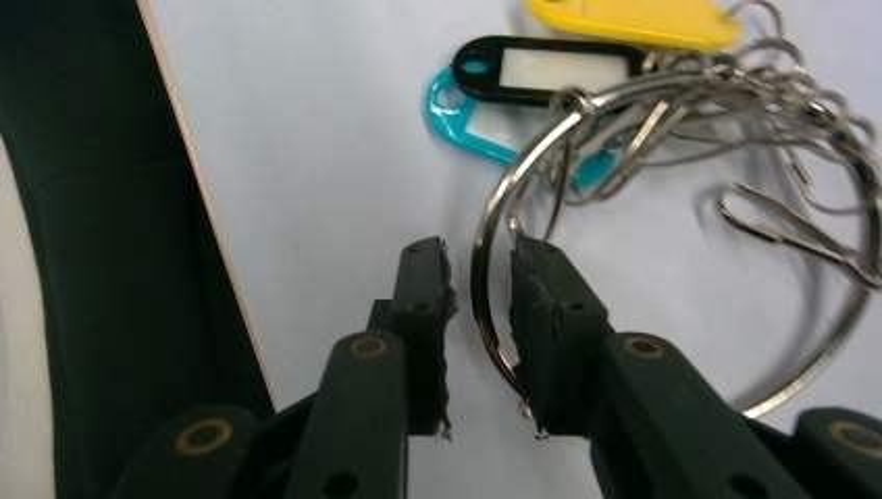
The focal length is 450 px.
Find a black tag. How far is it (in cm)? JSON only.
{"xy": [552, 61], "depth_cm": 11.2}
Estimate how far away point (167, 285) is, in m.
0.18
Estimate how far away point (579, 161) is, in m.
0.10
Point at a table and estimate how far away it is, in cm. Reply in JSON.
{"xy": [313, 156], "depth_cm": 11.9}
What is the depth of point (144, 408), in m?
0.18
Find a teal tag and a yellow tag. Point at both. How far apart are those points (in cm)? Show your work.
Teal tag: pixel (489, 119), depth ~ 11.1 cm
Yellow tag: pixel (635, 19), depth ~ 9.7 cm
Difference in the image plane ~ 3.5 cm
Depth difference = 11.1 - 9.7 = 1.4 cm
Distance = sqrt(difference in the image plane**2 + depth difference**2) = sqrt(3.5**2 + 1.4**2) = 3.8 cm
